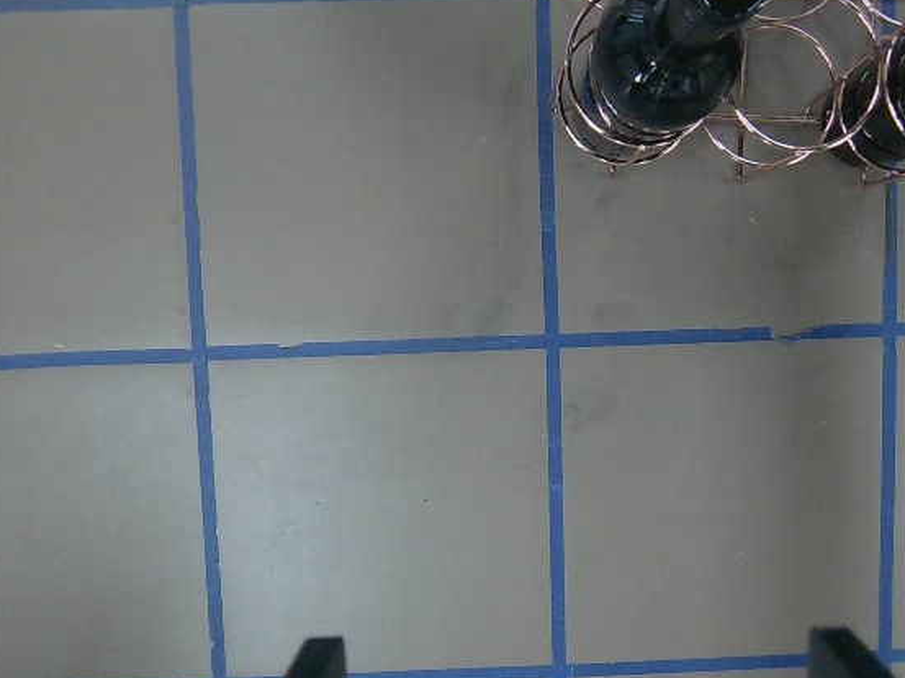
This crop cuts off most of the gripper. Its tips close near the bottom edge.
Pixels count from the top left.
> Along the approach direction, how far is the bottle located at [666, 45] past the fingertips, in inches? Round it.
7 in more.
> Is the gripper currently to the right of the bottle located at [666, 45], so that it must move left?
no
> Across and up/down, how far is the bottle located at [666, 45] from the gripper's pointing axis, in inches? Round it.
The gripper should go 2 in to the right and 7 in up.
